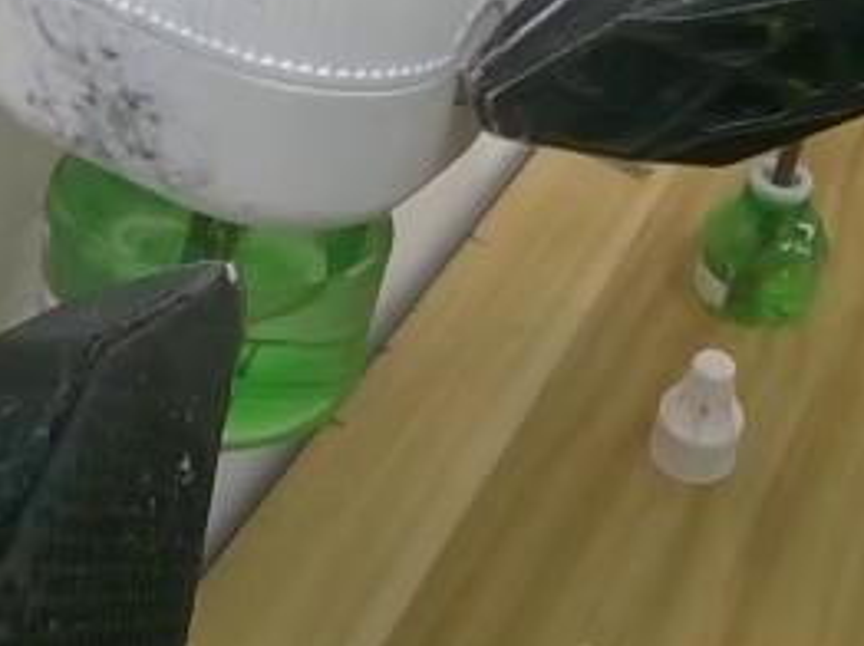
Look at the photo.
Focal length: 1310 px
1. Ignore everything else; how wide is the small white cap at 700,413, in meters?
I'd put it at 0.026 meters.
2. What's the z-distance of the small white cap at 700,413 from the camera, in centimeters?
About 37.6 centimeters from the camera.
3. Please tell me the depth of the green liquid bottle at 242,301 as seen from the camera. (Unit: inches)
4.0 inches from the camera.
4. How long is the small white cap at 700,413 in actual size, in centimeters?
Around 4.1 centimeters long.
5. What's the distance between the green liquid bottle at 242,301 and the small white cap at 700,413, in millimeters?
Roughly 286 millimeters.
